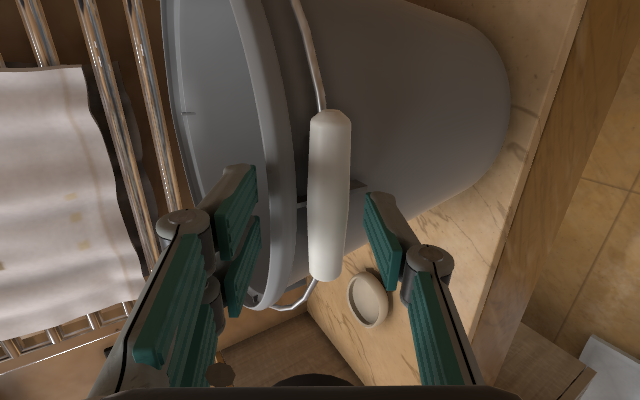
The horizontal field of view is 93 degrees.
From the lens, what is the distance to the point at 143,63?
36.1cm

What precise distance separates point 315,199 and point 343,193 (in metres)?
0.01

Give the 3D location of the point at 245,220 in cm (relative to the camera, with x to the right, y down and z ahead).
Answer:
(-2.9, 0.8, 11.9)

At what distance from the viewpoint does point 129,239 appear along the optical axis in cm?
40.9

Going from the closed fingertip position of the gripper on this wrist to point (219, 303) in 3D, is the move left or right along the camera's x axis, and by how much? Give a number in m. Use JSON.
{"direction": "left", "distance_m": 0.031}

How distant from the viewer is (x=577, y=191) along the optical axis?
76.9cm

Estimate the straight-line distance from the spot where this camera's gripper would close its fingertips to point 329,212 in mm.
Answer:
14

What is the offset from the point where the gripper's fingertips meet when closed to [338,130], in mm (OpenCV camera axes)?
(11, -40, -5)

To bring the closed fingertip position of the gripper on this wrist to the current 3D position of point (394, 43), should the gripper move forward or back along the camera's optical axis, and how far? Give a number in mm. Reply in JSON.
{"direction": "forward", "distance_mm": 61}

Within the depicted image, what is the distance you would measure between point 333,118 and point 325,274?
0.08m

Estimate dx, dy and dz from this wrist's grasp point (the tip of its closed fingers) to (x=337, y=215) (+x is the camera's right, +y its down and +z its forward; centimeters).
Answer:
(1.2, -0.4, 1.1)

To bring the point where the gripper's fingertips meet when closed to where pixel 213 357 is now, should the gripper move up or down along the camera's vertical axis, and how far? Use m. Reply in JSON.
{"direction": "down", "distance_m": 0.037}

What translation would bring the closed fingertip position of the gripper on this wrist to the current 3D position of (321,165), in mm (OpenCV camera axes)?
(4, -27, 1)

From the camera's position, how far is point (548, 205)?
374 millimetres

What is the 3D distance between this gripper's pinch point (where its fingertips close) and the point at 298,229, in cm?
3.4

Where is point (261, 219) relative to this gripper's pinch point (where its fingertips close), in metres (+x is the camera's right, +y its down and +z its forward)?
(-0.067, 0.012, 0.235)

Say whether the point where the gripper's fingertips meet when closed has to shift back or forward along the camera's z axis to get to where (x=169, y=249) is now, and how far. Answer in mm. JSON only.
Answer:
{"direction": "back", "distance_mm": 55}

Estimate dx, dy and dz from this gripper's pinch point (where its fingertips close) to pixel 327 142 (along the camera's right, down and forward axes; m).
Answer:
(0.007, -0.036, -0.004)

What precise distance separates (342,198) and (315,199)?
0.01 m

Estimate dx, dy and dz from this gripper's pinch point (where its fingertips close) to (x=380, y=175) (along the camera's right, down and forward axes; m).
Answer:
(0.042, -0.027, 0.060)
